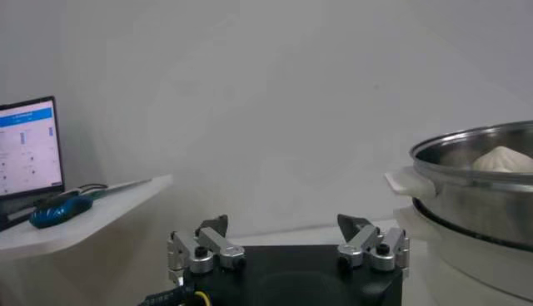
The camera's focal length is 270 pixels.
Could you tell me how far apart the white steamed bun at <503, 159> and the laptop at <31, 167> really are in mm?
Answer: 980 mm.
